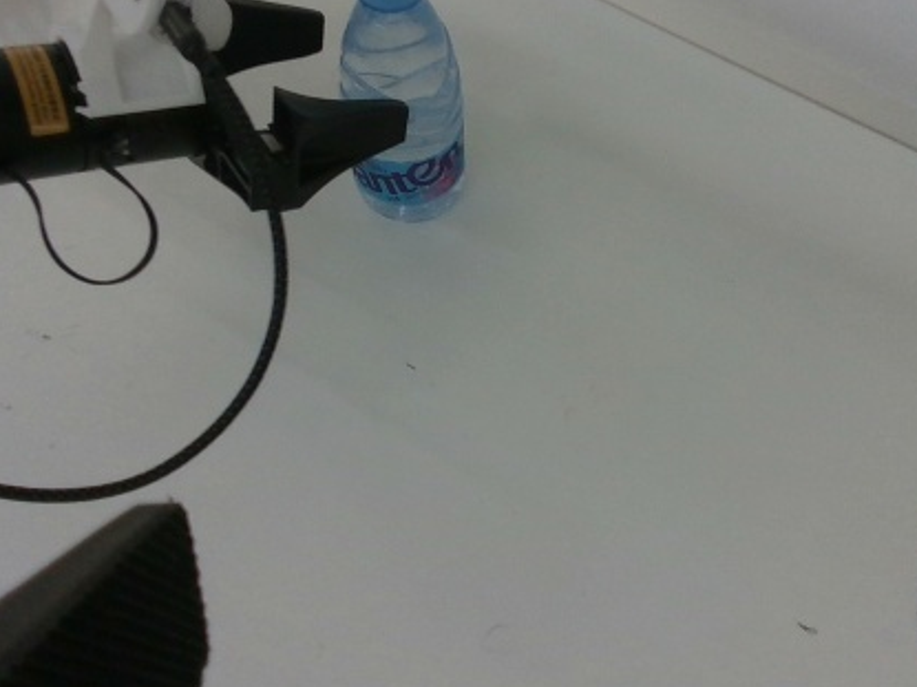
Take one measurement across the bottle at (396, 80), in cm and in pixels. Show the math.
Physical size ≈ 6.3 cm
Edge pixels: (340, 89), (458, 72)
Apparent size = √((458 - 340)² + (89 - 72)²) = 119 px
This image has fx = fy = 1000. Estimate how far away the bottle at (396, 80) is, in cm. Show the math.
Depth = focal length × physical size / apparent size = 1000 × 6.3 / 119 = 52.9 cm
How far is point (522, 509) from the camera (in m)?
0.506
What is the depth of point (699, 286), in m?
0.582
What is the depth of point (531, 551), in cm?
49.5
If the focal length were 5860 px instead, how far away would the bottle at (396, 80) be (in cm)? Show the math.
Depth = focal length × physical size / apparent size = 5860 × 6.3 / 119 = 310.2 cm
